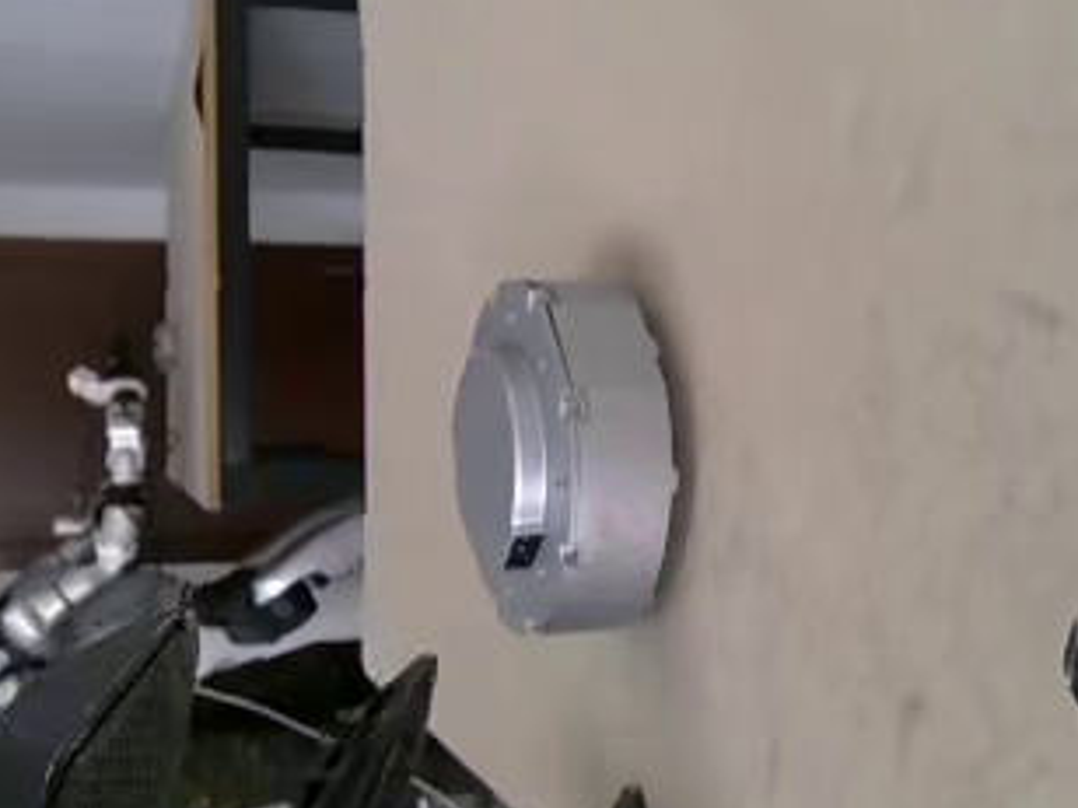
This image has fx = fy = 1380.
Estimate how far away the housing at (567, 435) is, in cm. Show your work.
Actual span: about 8.7 cm
Opposite edges: (567, 281), (567, 631)
Apparent span = 631 - 281 = 350 px
Distance from the camera = focal length * actual span / apparent span = 1380 * 8.7 / 350 = 34.3 cm
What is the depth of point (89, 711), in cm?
8.4
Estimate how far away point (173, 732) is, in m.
0.10
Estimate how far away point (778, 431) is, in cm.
28.1
